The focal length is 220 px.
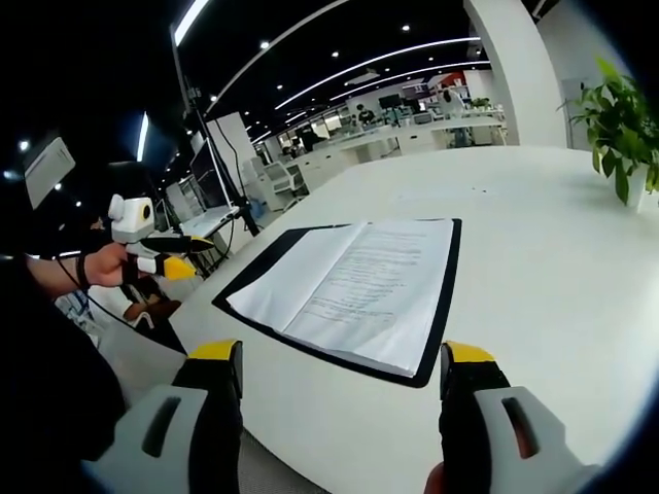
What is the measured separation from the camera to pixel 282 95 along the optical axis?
14.065 ft

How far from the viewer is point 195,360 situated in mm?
101

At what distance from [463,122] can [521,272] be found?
2.52 meters

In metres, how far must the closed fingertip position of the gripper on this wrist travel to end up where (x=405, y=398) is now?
0.10

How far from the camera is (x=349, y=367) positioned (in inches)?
8.53

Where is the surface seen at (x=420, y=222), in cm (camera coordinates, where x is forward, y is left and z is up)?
(40.0, -16.0, 5.6)

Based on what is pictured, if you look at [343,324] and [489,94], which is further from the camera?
[489,94]

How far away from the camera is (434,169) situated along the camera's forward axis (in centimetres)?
67.6

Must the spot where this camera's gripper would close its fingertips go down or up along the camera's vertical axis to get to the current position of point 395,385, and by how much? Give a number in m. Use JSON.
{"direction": "down", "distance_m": 0.070}

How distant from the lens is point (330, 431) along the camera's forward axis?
15.7cm

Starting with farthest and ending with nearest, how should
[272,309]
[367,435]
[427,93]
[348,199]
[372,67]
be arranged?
1. [372,67]
2. [427,93]
3. [348,199]
4. [272,309]
5. [367,435]

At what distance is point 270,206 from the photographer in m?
3.72

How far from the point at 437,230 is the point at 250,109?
5745 mm

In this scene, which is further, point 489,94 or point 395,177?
point 489,94

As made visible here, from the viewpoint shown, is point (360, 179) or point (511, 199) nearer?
point (511, 199)

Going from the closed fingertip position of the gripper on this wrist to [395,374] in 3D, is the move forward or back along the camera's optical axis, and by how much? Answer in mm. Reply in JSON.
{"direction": "forward", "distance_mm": 65}

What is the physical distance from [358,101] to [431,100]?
209.5cm

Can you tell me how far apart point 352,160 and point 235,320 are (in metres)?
2.85

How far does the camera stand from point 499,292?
211 millimetres

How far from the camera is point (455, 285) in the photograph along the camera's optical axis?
0.25 m

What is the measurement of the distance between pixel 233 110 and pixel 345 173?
4.71 metres

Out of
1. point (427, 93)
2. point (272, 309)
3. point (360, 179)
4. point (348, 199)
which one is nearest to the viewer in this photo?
point (272, 309)

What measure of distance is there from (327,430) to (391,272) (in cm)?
22.9

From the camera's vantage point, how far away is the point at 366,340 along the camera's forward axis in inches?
8.85

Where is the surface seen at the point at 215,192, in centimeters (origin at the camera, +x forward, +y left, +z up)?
(62.2, 40.5, 19.5)

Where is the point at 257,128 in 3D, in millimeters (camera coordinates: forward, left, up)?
(4796, 2106, 3255)

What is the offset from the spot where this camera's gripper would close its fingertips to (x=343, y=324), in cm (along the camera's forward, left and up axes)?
(13.5, -0.3, -2.9)
